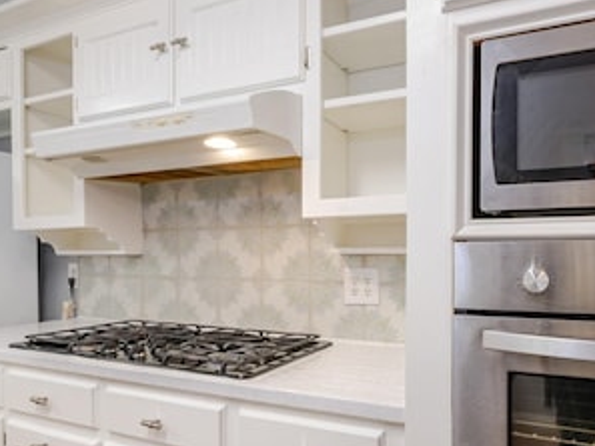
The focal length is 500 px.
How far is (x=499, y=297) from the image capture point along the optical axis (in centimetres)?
88

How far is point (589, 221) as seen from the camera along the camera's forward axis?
84 centimetres

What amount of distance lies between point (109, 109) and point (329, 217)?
98 centimetres

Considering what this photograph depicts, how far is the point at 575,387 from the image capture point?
82cm

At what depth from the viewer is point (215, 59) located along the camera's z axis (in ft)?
5.63

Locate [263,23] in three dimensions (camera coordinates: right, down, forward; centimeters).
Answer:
(-10, -61, 163)

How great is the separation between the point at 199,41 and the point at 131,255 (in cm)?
100

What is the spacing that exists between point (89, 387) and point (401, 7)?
152cm

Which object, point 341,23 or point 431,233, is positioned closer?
point 431,233

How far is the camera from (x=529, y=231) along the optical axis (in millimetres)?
876

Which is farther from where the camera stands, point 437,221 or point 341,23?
point 341,23

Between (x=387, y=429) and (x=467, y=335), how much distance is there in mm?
292

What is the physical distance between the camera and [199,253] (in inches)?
82.9

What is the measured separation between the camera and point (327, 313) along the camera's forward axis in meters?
1.80

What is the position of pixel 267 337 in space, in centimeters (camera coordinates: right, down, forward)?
(-10, 41, 174)

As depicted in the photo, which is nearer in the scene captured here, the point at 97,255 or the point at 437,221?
the point at 437,221

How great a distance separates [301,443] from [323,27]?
3.83 ft

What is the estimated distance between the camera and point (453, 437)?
0.90 metres

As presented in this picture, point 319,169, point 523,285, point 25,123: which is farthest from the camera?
point 25,123

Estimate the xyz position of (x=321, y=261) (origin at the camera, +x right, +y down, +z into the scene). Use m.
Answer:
(0.09, 0.15, 1.82)

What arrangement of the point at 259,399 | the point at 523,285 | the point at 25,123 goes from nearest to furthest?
the point at 523,285
the point at 259,399
the point at 25,123

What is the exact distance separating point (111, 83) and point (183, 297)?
88 centimetres

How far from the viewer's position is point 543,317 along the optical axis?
2.80ft
